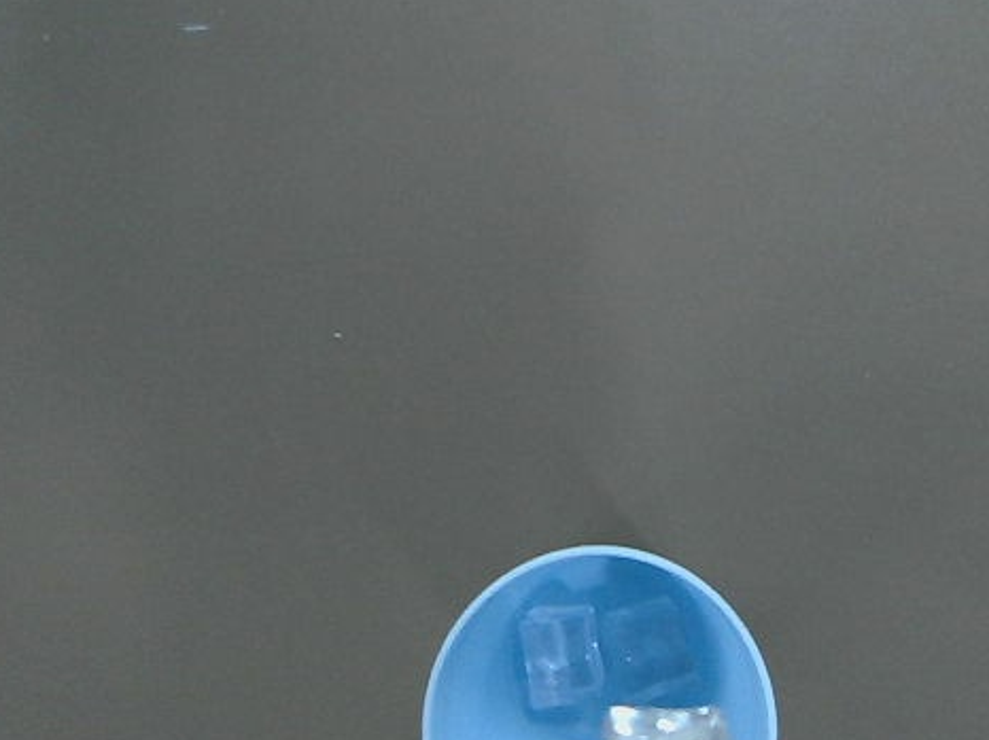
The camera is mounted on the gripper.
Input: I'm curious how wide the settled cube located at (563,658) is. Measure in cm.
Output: 2.1
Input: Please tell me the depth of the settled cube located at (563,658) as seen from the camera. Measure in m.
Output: 0.280
